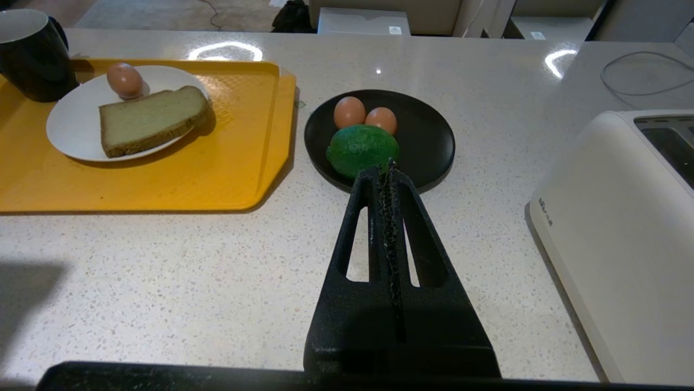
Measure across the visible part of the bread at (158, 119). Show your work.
Physical size ≈ 13.5 cm
Edge pixels: (101, 133), (209, 107)
Size in the image = sqrt((209 - 101)^2 + (133 - 107)^2) = 111 px
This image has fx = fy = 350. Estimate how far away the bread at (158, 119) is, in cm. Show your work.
Depth = focal length * physical size / size in the image = 350 * 13.5 / 111 = 42.6 cm
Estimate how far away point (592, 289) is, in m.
0.310
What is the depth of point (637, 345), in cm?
26.9
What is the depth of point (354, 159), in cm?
39.6
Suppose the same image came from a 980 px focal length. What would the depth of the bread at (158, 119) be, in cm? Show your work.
Depth = focal length * physical size / size in the image = 980 * 13.5 / 111 = 119.2 cm
